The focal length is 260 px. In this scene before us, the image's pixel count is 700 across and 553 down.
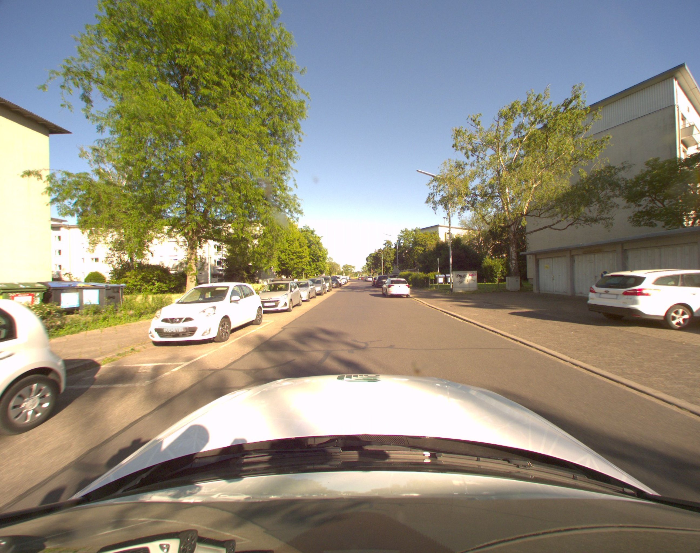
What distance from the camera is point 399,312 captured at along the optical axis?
441 inches

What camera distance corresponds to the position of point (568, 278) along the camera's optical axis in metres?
14.9

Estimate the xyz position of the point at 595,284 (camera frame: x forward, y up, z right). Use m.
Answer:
(7.95, -0.30, 7.30)

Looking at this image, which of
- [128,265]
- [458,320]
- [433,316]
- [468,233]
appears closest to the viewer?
[458,320]

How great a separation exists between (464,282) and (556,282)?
554 cm

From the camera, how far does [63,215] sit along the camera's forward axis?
62.5 feet

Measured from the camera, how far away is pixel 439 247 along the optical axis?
146ft

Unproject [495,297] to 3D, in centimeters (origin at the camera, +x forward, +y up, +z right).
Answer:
(1523, -129, 816)

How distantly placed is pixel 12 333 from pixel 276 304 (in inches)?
365

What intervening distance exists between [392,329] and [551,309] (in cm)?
708

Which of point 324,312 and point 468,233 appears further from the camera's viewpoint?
point 468,233

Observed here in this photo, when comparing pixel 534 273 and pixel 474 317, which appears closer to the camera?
pixel 474 317

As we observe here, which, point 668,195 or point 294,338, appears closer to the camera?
point 294,338

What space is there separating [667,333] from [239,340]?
1018cm

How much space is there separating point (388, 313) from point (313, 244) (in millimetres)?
40255

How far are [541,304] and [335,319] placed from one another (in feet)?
31.0

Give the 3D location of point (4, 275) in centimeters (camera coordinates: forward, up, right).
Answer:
(1690, -5, -2263)

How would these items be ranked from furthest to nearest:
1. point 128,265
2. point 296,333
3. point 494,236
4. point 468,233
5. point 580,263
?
point 468,233, point 494,236, point 128,265, point 580,263, point 296,333

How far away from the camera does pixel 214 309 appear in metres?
6.60

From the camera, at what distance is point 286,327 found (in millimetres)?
8254

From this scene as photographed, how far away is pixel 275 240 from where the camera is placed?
23569 mm

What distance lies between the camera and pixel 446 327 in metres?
7.95

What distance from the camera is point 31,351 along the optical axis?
2.84 metres
